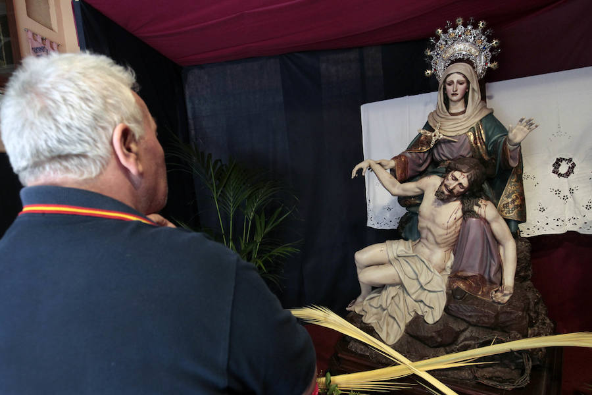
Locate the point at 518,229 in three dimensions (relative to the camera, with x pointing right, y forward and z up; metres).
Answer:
(1.43, 2.21, -0.21)

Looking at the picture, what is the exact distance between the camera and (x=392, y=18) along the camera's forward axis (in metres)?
2.36

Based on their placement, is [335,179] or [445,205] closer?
[445,205]

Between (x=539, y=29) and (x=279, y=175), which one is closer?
(x=539, y=29)

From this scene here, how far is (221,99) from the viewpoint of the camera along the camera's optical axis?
3287 mm

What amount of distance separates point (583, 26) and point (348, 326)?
2509mm

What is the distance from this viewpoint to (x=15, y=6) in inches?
75.7

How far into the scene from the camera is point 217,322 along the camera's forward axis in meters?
0.54

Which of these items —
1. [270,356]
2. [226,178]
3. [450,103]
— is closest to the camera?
[270,356]

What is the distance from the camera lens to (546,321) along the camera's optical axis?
6.94 feet

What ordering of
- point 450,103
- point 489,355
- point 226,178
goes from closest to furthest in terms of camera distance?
point 489,355 < point 450,103 < point 226,178

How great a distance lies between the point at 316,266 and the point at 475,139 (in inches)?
71.5

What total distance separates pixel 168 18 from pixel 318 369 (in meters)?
2.58

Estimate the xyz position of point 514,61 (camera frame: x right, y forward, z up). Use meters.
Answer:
(1.60, 2.51, 0.99)

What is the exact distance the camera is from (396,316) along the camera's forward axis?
6.87ft

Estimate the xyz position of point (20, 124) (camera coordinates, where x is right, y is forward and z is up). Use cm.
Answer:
(-48, 60, 13)

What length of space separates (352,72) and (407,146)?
825mm

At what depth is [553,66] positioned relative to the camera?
7.95 feet

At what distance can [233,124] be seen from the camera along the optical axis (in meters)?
3.29

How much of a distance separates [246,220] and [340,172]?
102 centimetres

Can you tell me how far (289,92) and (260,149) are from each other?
58 centimetres

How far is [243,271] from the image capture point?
1.89 ft

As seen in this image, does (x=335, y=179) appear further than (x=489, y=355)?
Yes
